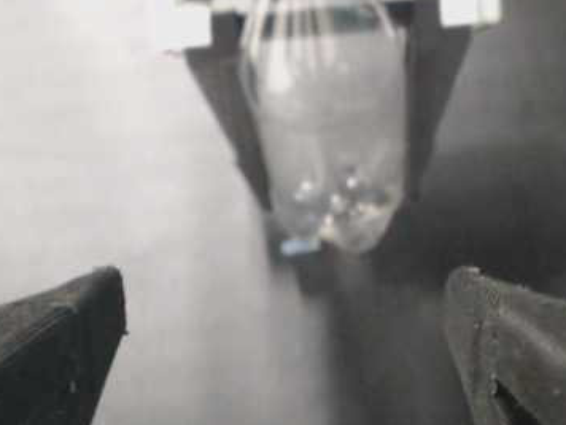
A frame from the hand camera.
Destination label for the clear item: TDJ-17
Question: The point at [69, 191] and the bottle located at [323, 115]: distance in inches?
Answer: 7 inches

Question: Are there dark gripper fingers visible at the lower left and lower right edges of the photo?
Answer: Yes, dark gripper fingers are visible at both lower edges.

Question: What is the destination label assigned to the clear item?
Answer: The destination label assigned to the clear item is TDJ-17.

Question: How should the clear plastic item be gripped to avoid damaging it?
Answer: Gently, without squeezing hard.

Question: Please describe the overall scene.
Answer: A clear plastic bottle is held between two dark, tapered jaws near the top of the view, above a grey surface with shadowed areas. Two more dark fingers extend into the view from the lower corners. The image is somewhat blurry.

